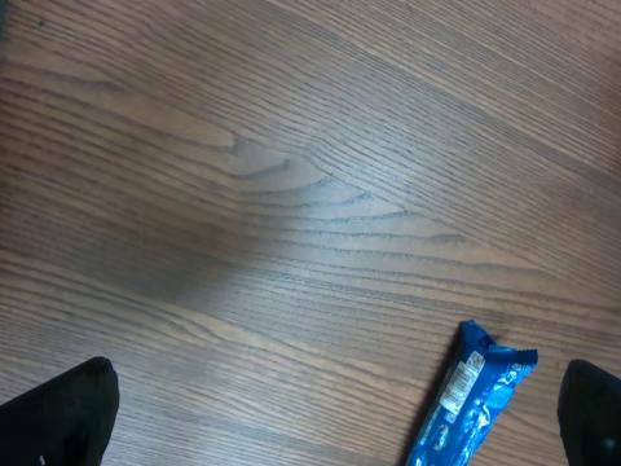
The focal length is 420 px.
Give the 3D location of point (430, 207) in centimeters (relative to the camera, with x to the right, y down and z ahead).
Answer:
(9.1, -1.9, 31.4)

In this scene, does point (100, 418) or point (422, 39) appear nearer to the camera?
point (100, 418)

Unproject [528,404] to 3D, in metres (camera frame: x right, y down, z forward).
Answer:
(0.190, 0.149, 0.353)

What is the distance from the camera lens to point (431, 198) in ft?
1.03

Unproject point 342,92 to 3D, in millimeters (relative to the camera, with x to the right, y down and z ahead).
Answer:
(22, -98, 292)

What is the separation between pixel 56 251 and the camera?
0.28 meters

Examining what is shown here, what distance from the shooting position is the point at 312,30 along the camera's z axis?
0.28 metres

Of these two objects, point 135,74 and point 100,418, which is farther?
point 135,74

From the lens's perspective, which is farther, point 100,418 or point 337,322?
point 337,322

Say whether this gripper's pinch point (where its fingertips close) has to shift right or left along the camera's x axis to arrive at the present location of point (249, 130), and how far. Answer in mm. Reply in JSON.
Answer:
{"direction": "left", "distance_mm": 45}

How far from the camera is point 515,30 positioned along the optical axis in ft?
1.00

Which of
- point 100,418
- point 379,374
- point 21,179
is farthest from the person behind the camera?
point 379,374

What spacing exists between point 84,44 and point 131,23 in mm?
31

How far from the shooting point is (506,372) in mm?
297

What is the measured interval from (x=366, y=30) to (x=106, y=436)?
282 mm

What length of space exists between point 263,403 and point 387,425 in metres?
0.10

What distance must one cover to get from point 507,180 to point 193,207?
0.777 feet

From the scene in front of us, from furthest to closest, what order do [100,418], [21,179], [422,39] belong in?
[422,39] → [21,179] → [100,418]

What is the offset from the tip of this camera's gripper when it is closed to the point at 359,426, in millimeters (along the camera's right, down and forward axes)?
(34, 119, 234)

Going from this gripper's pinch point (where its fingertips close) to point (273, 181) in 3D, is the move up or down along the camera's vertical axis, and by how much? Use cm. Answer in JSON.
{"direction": "up", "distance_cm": 6.9}

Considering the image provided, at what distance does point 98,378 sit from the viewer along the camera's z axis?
0.286 ft

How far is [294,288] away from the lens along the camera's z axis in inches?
12.03

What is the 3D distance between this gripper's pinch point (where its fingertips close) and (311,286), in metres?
0.21

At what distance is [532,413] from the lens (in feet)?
1.16

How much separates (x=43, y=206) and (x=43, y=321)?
7.6 cm

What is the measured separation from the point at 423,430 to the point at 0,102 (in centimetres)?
37.2

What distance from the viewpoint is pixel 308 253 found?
0.30 meters
